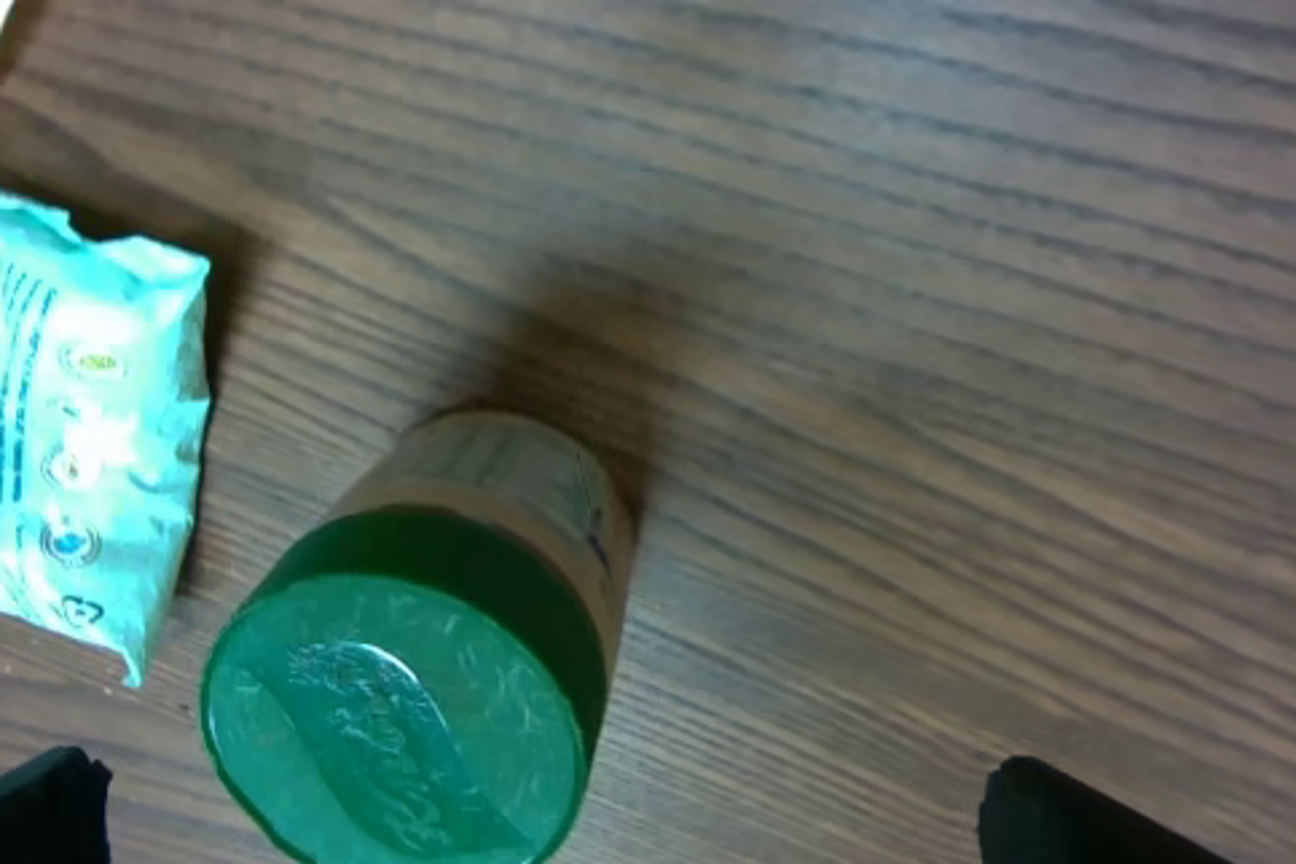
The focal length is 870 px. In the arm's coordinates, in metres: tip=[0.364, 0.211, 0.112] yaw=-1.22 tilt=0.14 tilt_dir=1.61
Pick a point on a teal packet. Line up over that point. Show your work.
Teal packet: pixel (41, 334)
Going straight down, the gripper lands at: (634, 438)
Gap right in the picture ~ -0.120 m
Gap up in the picture ~ 0.027 m
Picture right, in the arm's axes = (cos(yaw), sin(yaw)) = (cos(-1.22), sin(-1.22)) = (0.344, -0.939)
Picture up, in the arm's axes = (-sin(yaw), cos(yaw)) = (0.939, 0.344)
Move = gap right * picture right + gap up * picture up = -0.120 * (0.344, -0.939) + 0.027 * (0.939, 0.344) = (-0.016, 0.122) m
Target = tip + move = (0.364, 0.211) + (-0.016, 0.122) = (0.348, 0.333) m
Length of the move = sqrt((-0.016)**2 + 0.122**2) = 0.123 m
Lined up before moving (within 0.02 m)? 0.123 >= 0.02, so no
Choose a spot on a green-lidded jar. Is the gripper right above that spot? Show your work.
Green-lidded jar: pixel (409, 666)
Going straight down, the gripper lands at: (634, 438)
Gap right in the picture ~ -0.028 m
Gap up in the picture ~ -0.009 m
Picture right, in the arm's axes = (cos(yaw), sin(yaw)) = (cos(-1.22), sin(-1.22)) = (0.344, -0.939)
Picture up, in the arm's axes = (-sin(yaw), cos(yaw)) = (0.939, 0.344)
Move = gap right * picture right + gap up * picture up = -0.028 * (0.344, -0.939) + (-0.009) * (0.939, 0.344) = (-0.018, 0.023) m
Target = tip + move = (0.364, 0.211) + (-0.018, 0.023) = (0.346, 0.234) m
Length of the move = sqrt((-0.018)**2 + 0.023**2) = 0.029 m
Lined up (within 0.02 m)? 0.029 >= 0.02, so no
